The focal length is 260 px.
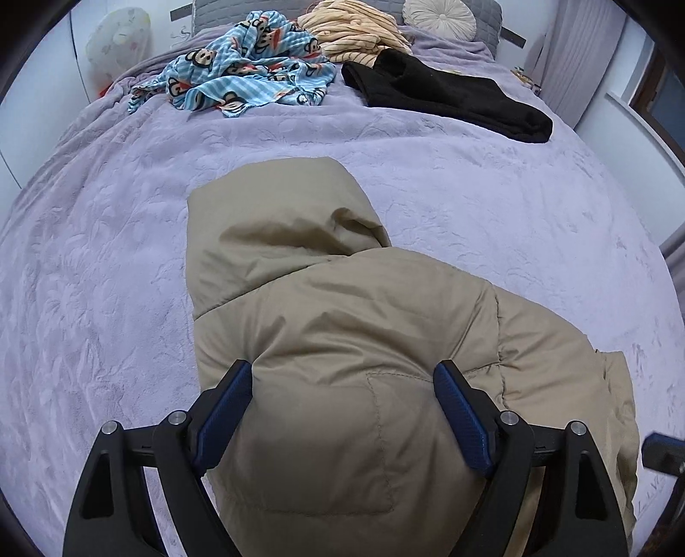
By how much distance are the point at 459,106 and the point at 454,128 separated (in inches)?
4.28

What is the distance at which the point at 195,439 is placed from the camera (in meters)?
0.062

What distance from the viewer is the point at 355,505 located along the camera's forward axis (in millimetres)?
69

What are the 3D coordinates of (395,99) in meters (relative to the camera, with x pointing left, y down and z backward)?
(-0.085, -0.320, -0.348)

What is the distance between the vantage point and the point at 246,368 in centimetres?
9.5

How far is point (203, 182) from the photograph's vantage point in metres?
0.248

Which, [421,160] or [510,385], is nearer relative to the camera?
[510,385]

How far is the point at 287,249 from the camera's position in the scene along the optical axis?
11.3cm

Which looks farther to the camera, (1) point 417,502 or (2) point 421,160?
(2) point 421,160

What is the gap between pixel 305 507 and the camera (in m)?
0.070

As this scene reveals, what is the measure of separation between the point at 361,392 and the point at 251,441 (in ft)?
0.144

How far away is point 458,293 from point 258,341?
0.089 m

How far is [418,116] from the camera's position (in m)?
0.339

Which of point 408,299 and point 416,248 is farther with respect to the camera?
point 416,248

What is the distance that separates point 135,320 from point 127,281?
4.6cm

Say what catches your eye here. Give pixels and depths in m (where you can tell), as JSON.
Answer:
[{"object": "black garment", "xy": [450, 94], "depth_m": 0.376}, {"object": "yellow striped garment", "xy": [355, 30]}, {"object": "purple bedspread", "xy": [492, 214], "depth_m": 0.271}, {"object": "beige puffer jacket", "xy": [342, 342], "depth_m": 0.095}, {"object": "blue monkey-print garment", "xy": [243, 72]}, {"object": "round cushion", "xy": [441, 19]}]

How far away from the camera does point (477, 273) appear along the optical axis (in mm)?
229

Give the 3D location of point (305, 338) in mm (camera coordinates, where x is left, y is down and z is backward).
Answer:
(14, 17, -95)
